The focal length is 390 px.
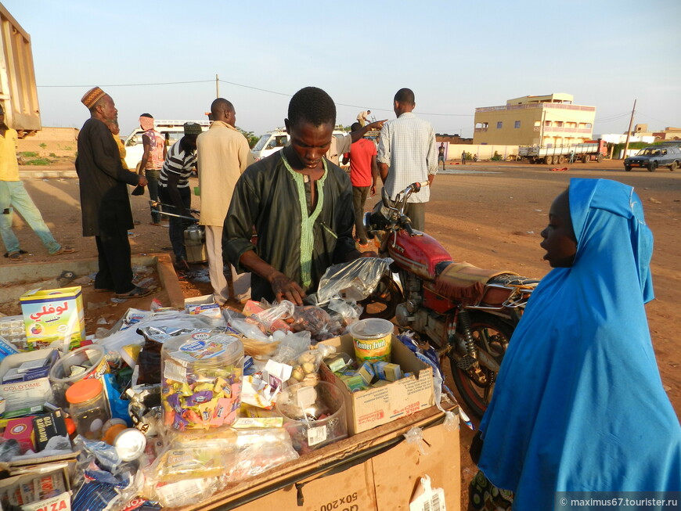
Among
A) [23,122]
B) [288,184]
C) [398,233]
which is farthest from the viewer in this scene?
[23,122]

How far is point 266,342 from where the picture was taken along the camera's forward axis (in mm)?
1630

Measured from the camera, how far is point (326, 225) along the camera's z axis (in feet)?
7.89

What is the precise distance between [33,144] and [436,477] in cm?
2903

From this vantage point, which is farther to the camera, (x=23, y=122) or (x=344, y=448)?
(x=23, y=122)

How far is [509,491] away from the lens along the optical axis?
1.66 meters

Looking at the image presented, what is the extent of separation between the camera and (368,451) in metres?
1.30

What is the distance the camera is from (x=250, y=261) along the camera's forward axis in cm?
219

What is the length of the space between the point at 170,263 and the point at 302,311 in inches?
159

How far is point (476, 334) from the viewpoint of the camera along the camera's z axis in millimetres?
2912

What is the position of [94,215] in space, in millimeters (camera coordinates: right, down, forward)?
(-2713, -440, 4336)

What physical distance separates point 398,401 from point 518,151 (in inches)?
1650

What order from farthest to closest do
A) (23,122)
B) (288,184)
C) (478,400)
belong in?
(23,122), (478,400), (288,184)

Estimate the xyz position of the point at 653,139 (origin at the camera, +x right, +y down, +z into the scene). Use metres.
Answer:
(44.33, -16.42, 55.78)

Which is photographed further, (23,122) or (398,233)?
(23,122)

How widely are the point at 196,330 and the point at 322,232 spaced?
3.61 feet

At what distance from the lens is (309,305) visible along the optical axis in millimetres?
2133

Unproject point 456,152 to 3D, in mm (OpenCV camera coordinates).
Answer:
(11770, -10463, 39844)

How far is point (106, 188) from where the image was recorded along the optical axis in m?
4.41

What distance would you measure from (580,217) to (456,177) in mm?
22004

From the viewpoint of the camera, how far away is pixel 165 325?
1777mm

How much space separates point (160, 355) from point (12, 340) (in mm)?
1074

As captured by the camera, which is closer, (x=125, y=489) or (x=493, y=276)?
(x=125, y=489)
